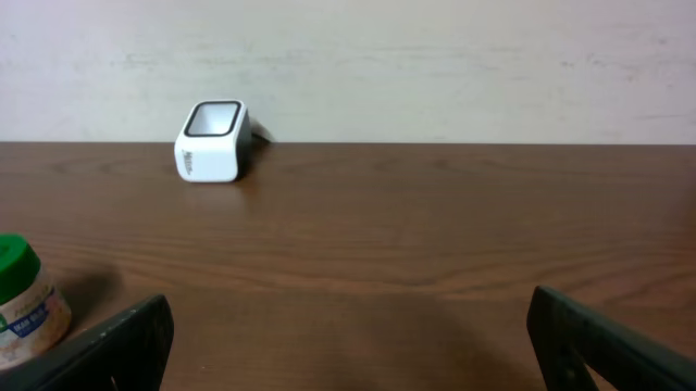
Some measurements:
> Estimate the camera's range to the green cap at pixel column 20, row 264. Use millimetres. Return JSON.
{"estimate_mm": 250}
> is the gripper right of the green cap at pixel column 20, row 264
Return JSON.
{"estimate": true}
